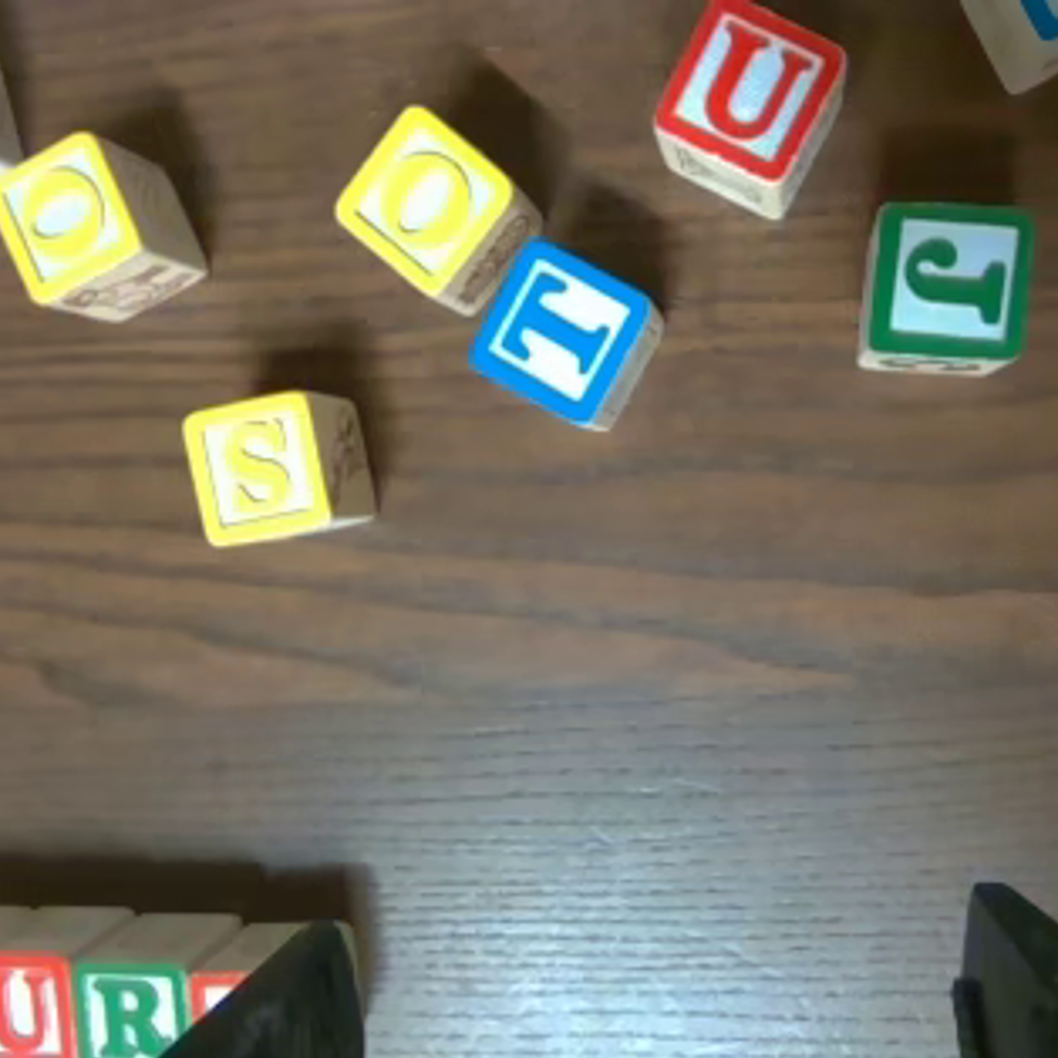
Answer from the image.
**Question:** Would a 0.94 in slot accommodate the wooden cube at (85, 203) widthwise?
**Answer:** no

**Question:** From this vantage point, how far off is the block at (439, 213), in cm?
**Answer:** 22.9 cm

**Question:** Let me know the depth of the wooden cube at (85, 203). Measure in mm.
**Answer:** 240 mm

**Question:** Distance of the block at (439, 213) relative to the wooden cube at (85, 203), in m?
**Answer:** 0.081 m

